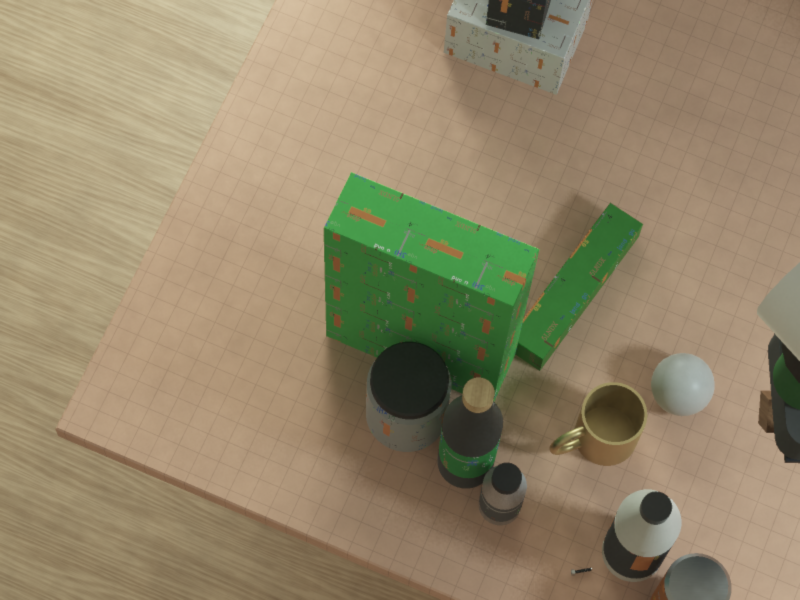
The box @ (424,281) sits 1.96 metres from the camera.
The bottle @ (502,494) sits 2.08 metres from the camera.
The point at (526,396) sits 2.21 metres from the camera.
